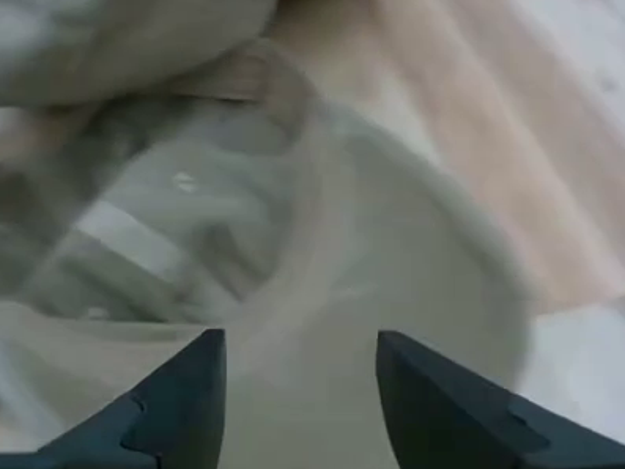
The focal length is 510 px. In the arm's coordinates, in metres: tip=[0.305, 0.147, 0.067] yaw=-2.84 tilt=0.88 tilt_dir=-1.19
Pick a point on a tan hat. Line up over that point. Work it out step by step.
Tan hat: pixel (229, 210)
Where the gripper would land: (305, 426)
Gap right in the picture ≈ -0.029 m
Gap up in the picture ≈ 0.086 m
Picture right, in the arm's axes = (cos(yaw), sin(yaw)) = (cos(-2.84), sin(-2.84)) = (-0.955, -0.297)
Picture up, in the arm's axes = (-sin(yaw), cos(yaw)) = (0.297, -0.955)
Move = gap right · picture right + gap up · picture up = -0.029 · (-0.955, -0.297) + 0.086 · (0.297, -0.955) = (0.053, -0.074) m
New position = tip + move = (0.305, 0.147) + (0.053, -0.074) = (0.358, 0.073) m
Length of the move = √(0.053² + (-0.074)²) = 0.091 m
Lined up to begin with (within 0.02 m)? 0.091 ≥ 0.02, so no
